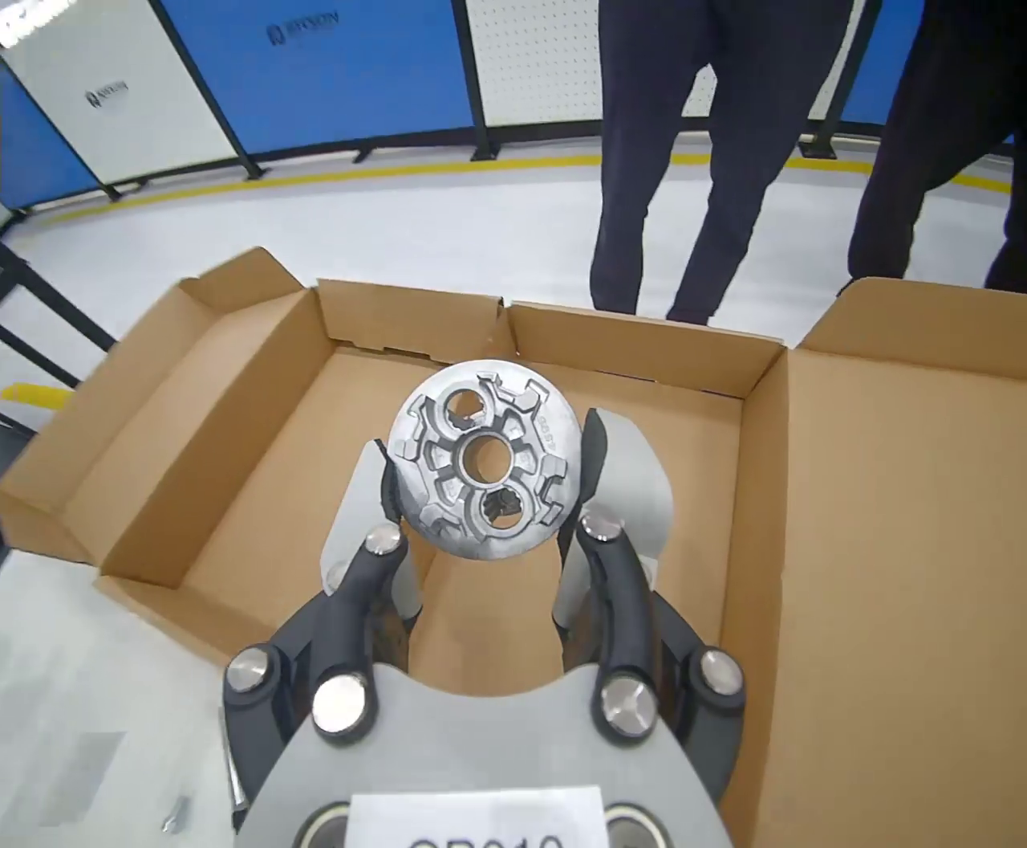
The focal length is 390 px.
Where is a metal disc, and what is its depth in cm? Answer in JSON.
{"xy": [554, 438], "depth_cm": 10.9}
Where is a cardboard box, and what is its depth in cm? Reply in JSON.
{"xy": [842, 523], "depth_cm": 21.0}
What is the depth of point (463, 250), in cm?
143.9
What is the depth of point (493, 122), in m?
1.601
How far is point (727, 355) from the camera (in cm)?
29.2
